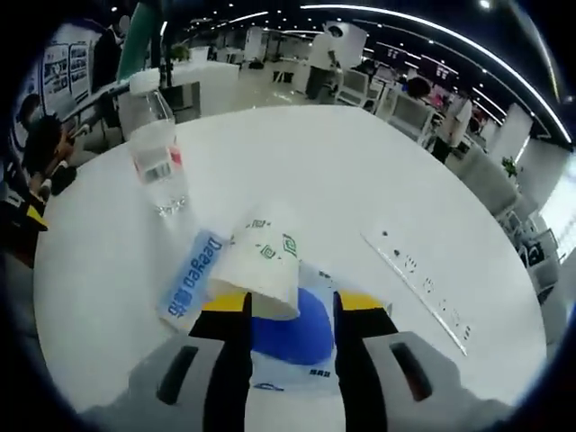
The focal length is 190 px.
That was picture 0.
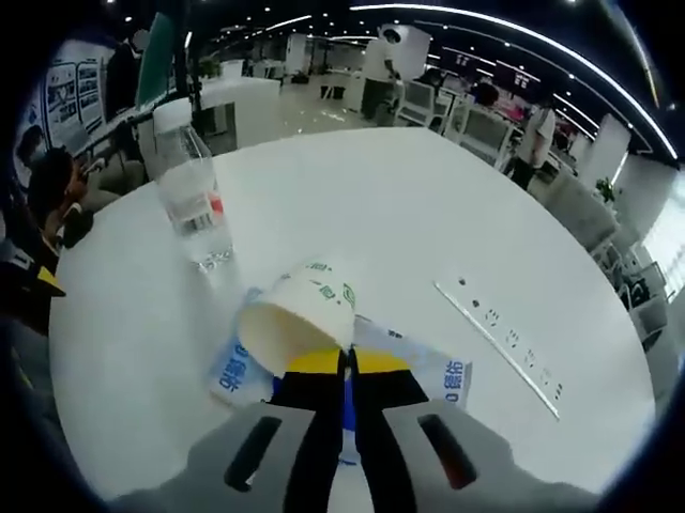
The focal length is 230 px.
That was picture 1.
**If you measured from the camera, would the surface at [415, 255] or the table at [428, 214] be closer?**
surface at [415, 255]

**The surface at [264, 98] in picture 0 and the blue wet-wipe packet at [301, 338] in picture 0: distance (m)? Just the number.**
3.56

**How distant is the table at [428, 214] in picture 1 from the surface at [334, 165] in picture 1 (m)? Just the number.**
0.20

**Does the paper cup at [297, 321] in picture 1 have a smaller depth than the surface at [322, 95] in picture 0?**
Yes

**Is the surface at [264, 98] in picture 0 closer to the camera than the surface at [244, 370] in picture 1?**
No

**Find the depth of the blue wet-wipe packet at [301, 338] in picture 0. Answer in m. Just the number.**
0.14

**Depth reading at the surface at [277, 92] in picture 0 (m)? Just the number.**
3.38

